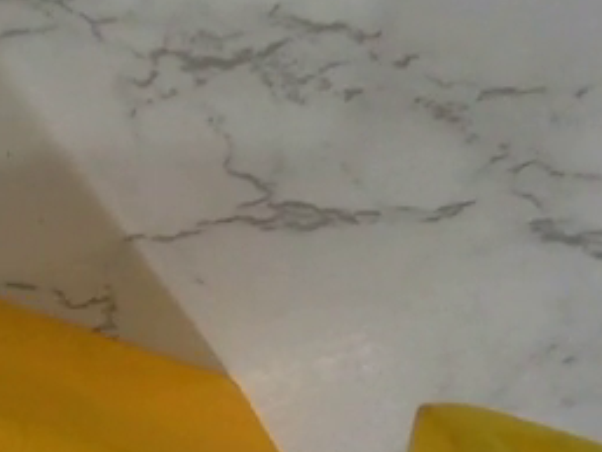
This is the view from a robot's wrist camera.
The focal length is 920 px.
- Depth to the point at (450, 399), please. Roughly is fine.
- 14 cm.
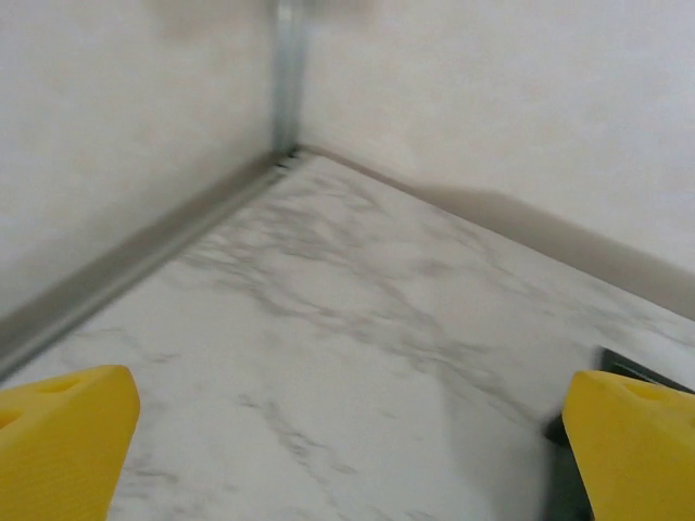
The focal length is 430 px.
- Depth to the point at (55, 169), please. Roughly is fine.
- 34 cm.
